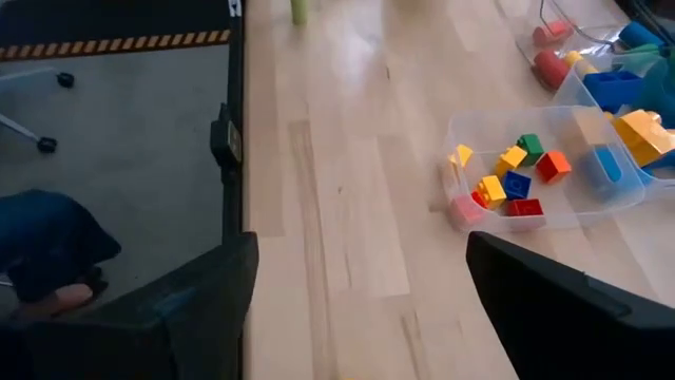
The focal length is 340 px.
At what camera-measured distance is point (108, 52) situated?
178.7cm

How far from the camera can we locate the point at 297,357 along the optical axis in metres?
0.37

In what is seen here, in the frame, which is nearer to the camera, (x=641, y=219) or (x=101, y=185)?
(x=641, y=219)

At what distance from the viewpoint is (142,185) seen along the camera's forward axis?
1.40 meters

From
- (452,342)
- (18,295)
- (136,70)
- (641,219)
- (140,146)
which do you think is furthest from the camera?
(136,70)

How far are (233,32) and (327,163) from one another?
326 millimetres

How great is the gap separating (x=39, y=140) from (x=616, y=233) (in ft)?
6.31

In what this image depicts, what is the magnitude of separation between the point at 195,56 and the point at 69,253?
1.28 meters

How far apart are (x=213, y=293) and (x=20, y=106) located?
2.16m

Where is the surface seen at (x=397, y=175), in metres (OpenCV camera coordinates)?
(0.084, -0.020, 0.470)

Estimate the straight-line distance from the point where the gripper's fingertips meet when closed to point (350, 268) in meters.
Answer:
0.31

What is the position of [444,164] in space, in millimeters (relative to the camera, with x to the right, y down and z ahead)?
(142, -35, 449)

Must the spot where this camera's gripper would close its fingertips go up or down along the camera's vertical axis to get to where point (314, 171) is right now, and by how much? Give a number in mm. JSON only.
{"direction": "up", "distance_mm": 45}

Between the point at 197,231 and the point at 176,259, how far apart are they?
0.401 ft

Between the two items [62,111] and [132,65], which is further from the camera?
[132,65]

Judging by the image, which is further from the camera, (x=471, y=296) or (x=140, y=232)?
(x=140, y=232)

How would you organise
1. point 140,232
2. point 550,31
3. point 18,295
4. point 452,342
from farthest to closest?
point 140,232 > point 18,295 > point 550,31 > point 452,342

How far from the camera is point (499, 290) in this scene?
0.312 ft

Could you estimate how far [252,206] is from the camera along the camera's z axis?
1.479 ft

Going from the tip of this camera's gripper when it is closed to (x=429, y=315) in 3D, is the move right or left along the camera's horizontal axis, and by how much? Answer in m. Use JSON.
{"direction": "right", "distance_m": 0.095}

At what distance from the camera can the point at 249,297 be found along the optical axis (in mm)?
95

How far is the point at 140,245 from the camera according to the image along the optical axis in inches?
50.40

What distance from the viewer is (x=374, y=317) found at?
15.15 inches

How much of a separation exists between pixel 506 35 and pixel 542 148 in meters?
0.26

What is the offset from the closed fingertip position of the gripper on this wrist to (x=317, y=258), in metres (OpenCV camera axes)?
(-0.032, 0.063, 0.308)

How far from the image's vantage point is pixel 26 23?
1793mm

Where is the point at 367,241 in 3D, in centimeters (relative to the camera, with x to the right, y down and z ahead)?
(4.0, 6.3, 42.6)
